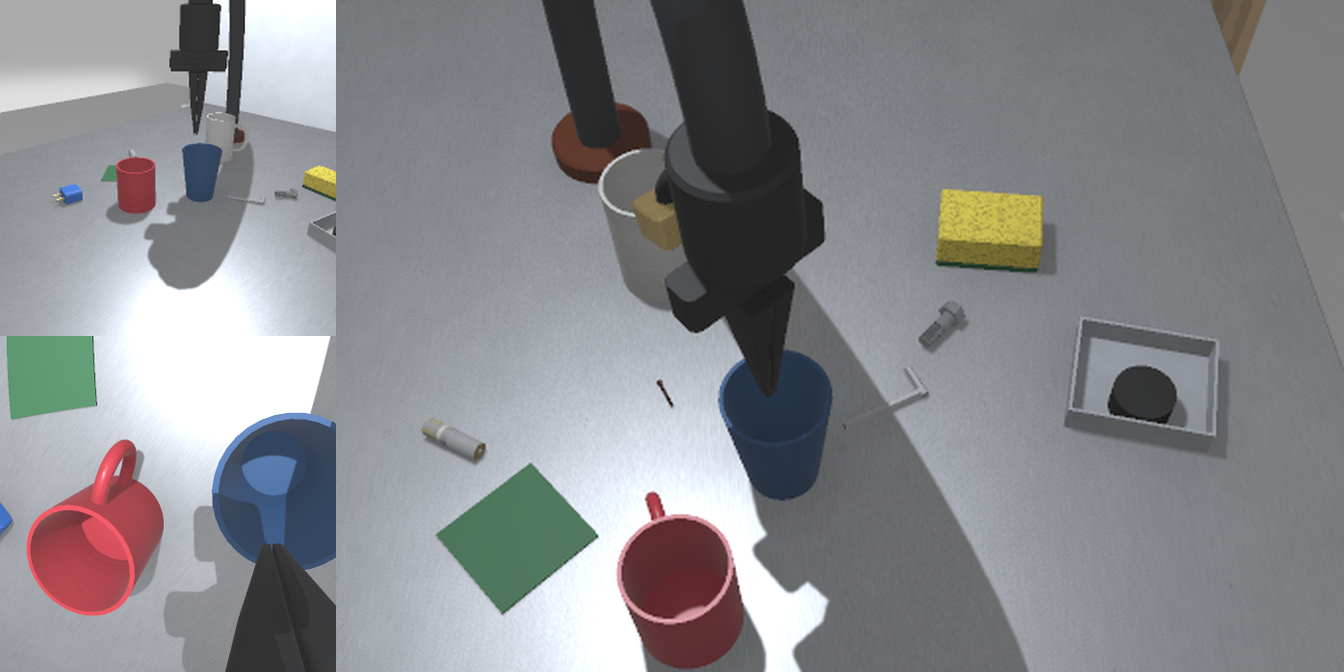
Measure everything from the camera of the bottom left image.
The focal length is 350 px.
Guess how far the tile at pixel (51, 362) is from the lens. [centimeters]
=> 26.0 cm.
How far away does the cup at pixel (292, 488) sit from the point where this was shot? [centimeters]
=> 24.8 cm.
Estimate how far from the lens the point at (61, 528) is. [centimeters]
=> 25.4 cm.
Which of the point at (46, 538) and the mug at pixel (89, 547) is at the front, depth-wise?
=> The point at (46, 538).
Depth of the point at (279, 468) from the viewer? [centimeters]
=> 24.6 cm.
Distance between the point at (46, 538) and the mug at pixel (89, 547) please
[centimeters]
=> 6.0 cm.
